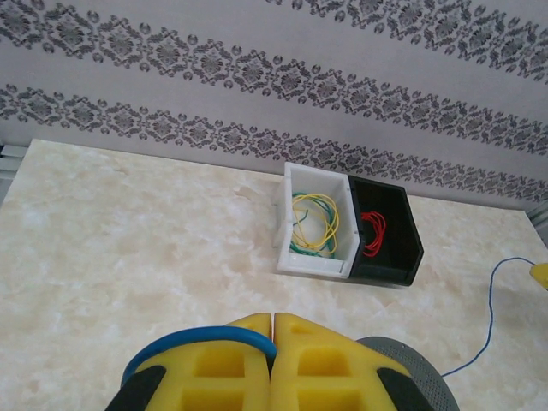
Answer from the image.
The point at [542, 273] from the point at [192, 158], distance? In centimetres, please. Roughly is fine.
62 centimetres
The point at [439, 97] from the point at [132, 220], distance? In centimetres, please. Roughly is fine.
54 centimetres
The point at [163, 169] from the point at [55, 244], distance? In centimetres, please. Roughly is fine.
21 centimetres
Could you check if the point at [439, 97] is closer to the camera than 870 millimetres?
Yes
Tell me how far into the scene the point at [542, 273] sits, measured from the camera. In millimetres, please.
537 millimetres
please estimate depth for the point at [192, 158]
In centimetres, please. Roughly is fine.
62 centimetres
